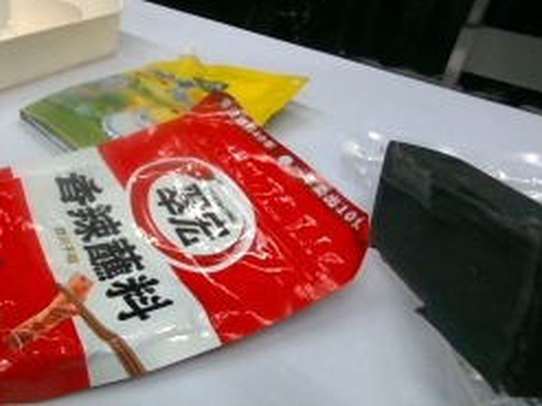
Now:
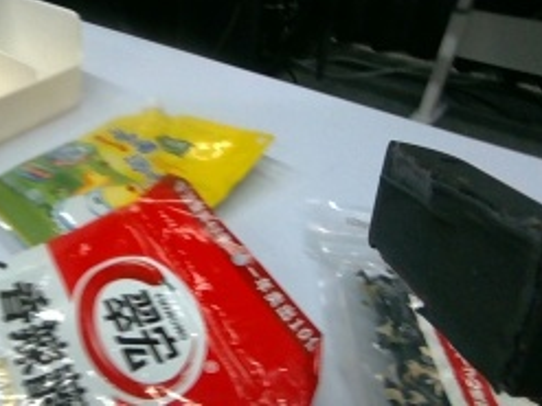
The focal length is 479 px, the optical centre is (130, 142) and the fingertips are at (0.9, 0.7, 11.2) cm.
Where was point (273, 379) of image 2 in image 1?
[320, 252]
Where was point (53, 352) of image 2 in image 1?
[109, 228]
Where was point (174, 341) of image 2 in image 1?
[225, 223]
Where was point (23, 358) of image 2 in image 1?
[82, 230]
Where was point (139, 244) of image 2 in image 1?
[187, 148]
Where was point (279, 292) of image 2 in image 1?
[325, 185]
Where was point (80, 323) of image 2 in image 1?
[133, 207]
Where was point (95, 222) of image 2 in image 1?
[143, 131]
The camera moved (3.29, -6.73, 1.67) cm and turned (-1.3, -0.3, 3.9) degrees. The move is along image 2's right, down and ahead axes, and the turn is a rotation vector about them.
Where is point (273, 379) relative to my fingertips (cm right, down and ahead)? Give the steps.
Match in image 1: (320, 252)
Lens distortion: small
Corrected for the turn = (320, 252) rotated by (1.3, 0.3, -3.9) degrees = (329, 228)
Shift in y = 228 − 379 = -151 px
Pixels from centre = 228 − 142 = 86 px
Depth = (focal length × move down − pixels from centre × move ahead) / shift = (479 × (-6.73) − 86 × 1.67) / (-151) = (-3223.67 − 143.62) / (-151) = -3367.29 / (-151) = 22.3 cm
Right of the camera ≈ 6.7 cm
Down from the camera ≈ 11.2 cm
From the fingertips = (right, down, depth) − fingertips = (6.7, 11.2, 22.3) − (0.9, 0.7, 11.2) = (5.8, 10.5, 11.1) cm
Between the fingers? no
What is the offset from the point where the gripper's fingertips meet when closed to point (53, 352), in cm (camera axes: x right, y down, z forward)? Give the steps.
Match in image 1: (109, 228)
Lens distortion: small
Corrected for the turn = (109, 228) rotated by (1.3, 0.3, -3.9) degrees = (117, 218)
Shift in y = 218 − 352 = -134 px
Pixels from centre = 218 − 142 = 76 px
Depth = (focal length × move down − pixels from centre × move ahead) / shift = (479 × (-6.73) − 76 × 1.67) / (-134) = (-3223.67 − 126.92) / (-134) = -3350.59 / (-134) = 25.0 cm
Right of the camera = (x − centre x) × depth / focal length = (53 − 130) × 25.0 / 479 = -4.0 cm
Down from the camera = (y − centre y) × depth / focal length = (352 − 142) × 25.0 / 479 = 11.0 cm
From the fingertips = (right, down, depth) − fingertips = (-4.0, 11.0, 25.0) − (0.9, 0.7, 11.2) = (-4.9, 10.3, 13.8) cm
Between the fingers? no
